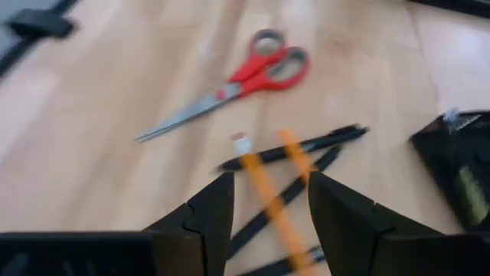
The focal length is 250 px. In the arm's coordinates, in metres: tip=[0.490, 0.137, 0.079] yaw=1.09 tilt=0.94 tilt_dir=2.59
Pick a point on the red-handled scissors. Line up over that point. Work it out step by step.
Red-handled scissors: at (238, 80)
Where the gripper would land: (250, 225)
Offset right in the image ≈ -0.012 m
Offset up in the image ≈ 0.130 m
Image right, in the arm's axes = (cos(yaw), sin(yaw)) = (cos(1.09), sin(1.09)) = (0.462, 0.887)
Image up, in the arm's axes = (-sin(yaw), cos(yaw)) = (-0.887, 0.462)
Move = offset right × image right + offset up × image up = -0.012 × (0.462, 0.887) + 0.130 × (-0.887, 0.462) = (-0.121, 0.049) m
Target = tip + move = (0.490, 0.137) + (-0.121, 0.049) = (0.369, 0.186) m
Distance to move = √((-0.121)² + 0.049²) = 0.131 m
Lined up to begin with (within 0.02 m)? 0.131 ≥ 0.02, so no
